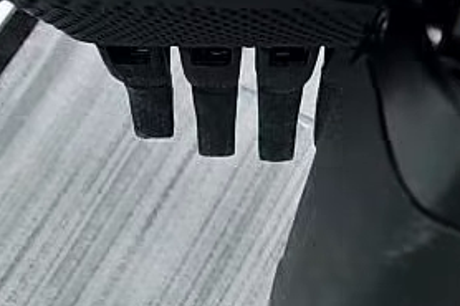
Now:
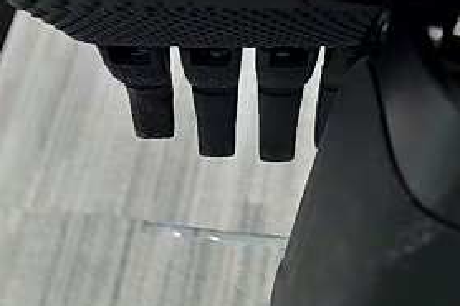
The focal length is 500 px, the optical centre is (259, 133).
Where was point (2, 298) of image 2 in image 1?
[89, 107]
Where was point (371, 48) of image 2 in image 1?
on the gripper
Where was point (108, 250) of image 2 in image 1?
hidden
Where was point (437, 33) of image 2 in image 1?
on the gripper
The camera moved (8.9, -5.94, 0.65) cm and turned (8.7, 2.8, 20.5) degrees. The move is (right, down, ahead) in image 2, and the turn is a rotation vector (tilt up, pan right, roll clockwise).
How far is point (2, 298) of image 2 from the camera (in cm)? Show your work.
In image 1: (89, 107)
Lens distortion: small
With the camera's turn undone = (89, 107) rotated by (-8.7, -2.8, -20.5) degrees = (75, 249)
Disparity in x = 75 − 2 = 73 px
Pixels from centre = 75 − 259 = -184 px
Depth = (focal length × move right − pixels from centre × move ahead) / disparity = (500 × 8.9 − (-184) × 0.65) / 73 = (4450 − (-119.6)) / 73 = 4569.6 / 73 = 62.6 cm
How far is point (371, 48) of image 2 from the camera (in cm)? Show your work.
In image 1: it moves with the camera, so can't triangulate
Depth ≈ 6.4 cm
